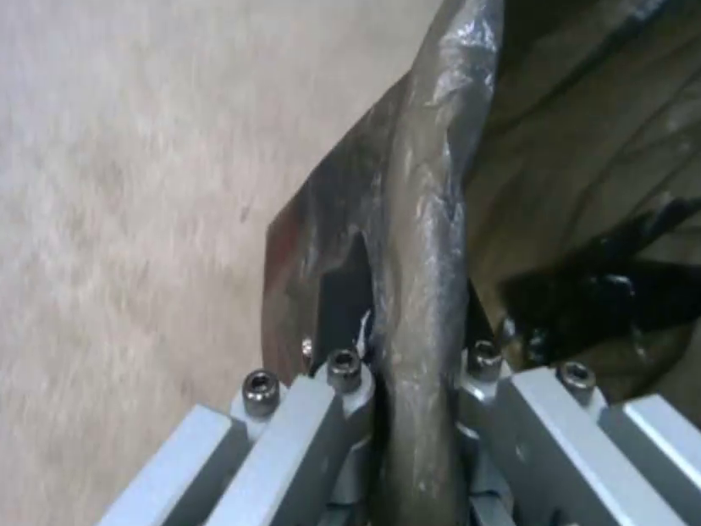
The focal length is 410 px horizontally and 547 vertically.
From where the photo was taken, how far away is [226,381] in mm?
364

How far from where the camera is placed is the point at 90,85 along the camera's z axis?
0.481m

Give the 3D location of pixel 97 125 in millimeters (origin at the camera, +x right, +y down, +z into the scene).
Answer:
(-288, -117, 458)

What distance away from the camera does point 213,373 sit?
0.364 meters

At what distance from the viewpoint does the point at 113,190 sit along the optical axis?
426 millimetres

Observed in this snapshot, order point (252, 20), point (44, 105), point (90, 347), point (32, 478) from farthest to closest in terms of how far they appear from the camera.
point (252, 20)
point (44, 105)
point (90, 347)
point (32, 478)

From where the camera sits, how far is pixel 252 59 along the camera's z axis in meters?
0.548

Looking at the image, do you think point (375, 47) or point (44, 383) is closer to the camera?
point (44, 383)

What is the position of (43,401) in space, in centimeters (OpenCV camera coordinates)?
(-25.3, 8.5, 32.8)

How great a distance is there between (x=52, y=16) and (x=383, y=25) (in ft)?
1.489

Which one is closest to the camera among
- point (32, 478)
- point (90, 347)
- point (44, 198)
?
point (32, 478)

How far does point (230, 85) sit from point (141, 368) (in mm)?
293

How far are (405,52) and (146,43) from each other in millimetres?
359

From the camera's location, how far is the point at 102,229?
40.4 cm

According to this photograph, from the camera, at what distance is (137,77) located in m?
0.500

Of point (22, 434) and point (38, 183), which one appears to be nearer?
point (22, 434)

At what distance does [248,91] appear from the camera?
1.713 ft

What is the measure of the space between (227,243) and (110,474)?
187mm

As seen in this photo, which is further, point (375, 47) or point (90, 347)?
point (375, 47)

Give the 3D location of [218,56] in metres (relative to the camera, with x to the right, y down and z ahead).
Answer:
(-0.175, -0.204, 0.540)

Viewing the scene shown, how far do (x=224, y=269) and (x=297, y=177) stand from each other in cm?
12.3

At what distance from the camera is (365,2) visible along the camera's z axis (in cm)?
64.7

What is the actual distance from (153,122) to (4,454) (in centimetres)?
29.0
